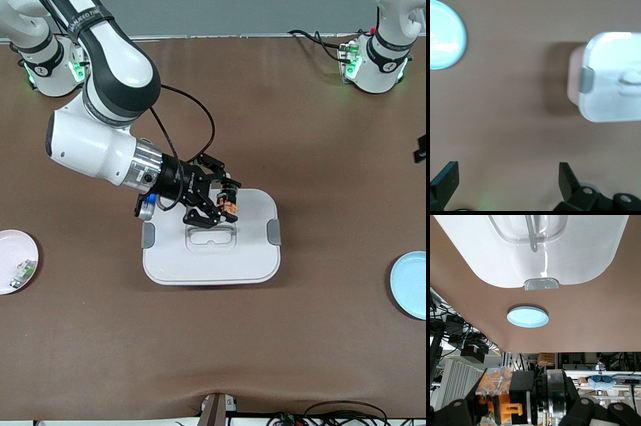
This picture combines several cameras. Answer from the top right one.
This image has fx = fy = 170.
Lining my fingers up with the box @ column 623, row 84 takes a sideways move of 30 cm to the right.
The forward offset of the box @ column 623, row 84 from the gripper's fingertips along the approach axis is 31 cm.
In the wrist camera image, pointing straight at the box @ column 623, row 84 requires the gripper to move up.
